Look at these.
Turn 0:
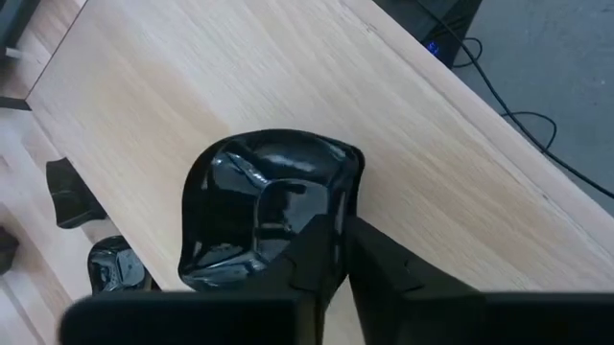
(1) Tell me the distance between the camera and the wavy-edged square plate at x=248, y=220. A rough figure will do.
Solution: approx. 135mm
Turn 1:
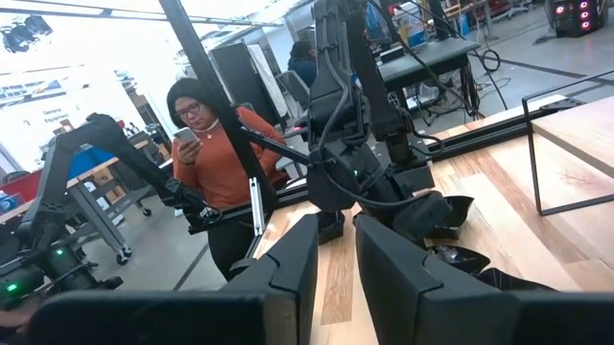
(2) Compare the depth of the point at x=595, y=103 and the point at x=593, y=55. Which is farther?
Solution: the point at x=593, y=55
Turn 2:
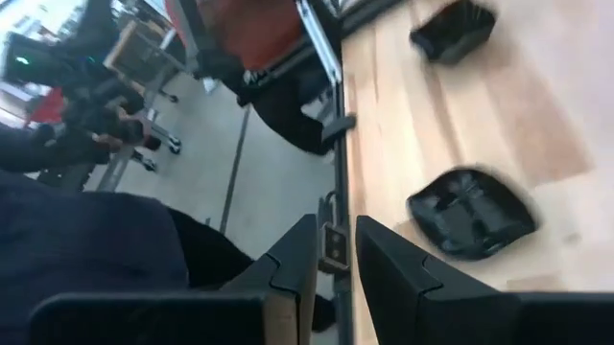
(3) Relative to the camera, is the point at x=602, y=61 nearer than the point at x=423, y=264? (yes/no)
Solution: no
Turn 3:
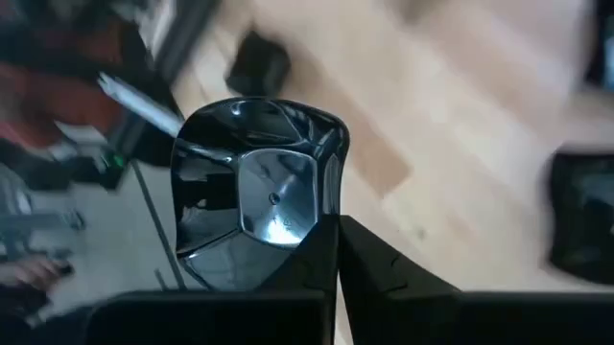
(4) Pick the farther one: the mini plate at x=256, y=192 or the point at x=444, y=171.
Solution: the point at x=444, y=171
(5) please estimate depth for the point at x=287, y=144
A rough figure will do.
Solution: approx. 130mm
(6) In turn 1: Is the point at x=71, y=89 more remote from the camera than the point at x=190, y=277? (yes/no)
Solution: yes
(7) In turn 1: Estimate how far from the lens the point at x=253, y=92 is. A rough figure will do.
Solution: approx. 3665mm
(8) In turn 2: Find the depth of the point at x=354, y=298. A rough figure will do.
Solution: approx. 355mm
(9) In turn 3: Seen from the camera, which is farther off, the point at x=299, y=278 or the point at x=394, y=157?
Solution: the point at x=394, y=157
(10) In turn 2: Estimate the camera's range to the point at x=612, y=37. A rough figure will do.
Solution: approx. 298mm
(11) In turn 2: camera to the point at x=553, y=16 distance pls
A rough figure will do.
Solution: approx. 353mm
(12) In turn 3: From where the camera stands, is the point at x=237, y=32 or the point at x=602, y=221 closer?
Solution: the point at x=602, y=221
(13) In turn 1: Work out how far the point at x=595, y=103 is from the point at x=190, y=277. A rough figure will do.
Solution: approx. 2392mm
